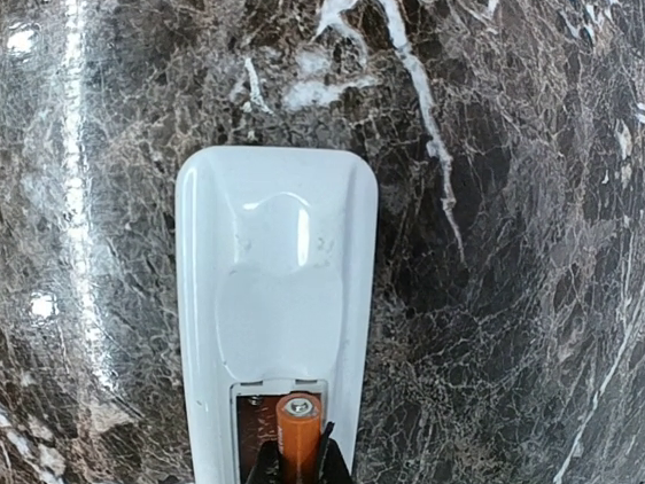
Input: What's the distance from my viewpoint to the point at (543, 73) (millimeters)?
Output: 117 millimeters
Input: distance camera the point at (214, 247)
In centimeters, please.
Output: 8.3 centimeters
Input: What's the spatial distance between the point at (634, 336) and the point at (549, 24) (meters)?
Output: 0.151 meters
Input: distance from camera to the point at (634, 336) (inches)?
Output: 6.0 inches
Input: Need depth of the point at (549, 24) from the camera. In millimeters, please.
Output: 115 millimeters
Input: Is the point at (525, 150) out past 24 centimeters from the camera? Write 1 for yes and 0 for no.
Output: 0
